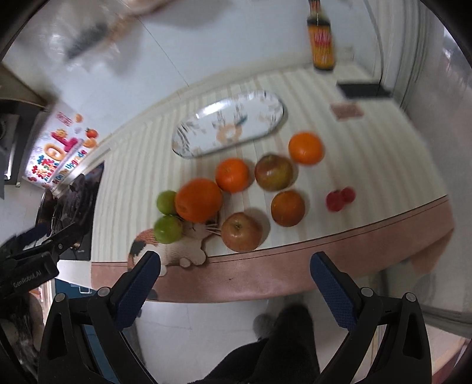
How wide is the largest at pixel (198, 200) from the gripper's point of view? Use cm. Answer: 8.4 centimetres
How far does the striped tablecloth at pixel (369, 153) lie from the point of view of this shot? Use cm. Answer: 28.7 centimetres
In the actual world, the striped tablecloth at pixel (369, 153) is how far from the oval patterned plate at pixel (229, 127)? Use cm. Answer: 32.2 centimetres
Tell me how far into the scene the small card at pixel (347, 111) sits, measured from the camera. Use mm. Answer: 334 millimetres
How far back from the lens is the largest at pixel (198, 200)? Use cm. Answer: 30.2 centimetres
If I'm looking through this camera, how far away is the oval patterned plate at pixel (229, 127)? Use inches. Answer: 16.3 inches
